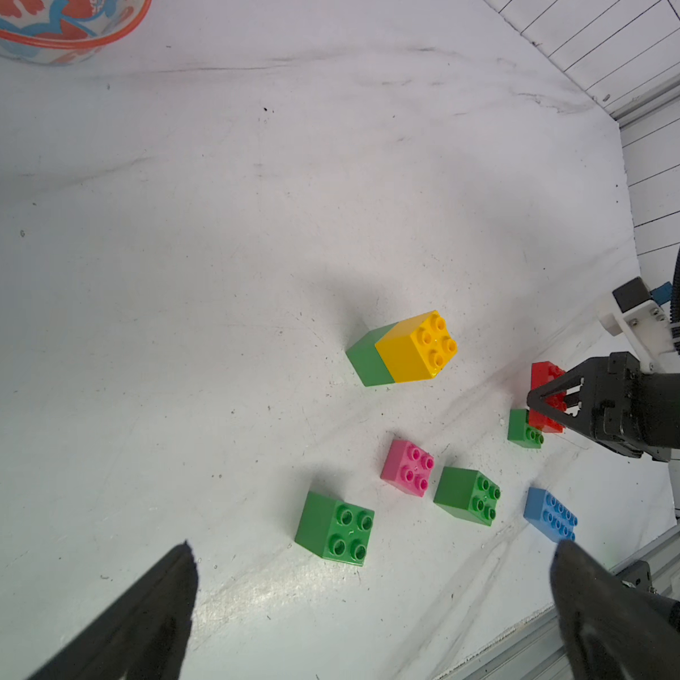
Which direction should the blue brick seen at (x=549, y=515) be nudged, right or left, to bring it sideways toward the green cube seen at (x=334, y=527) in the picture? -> left
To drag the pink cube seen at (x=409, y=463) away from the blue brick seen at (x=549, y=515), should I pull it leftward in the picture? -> yes
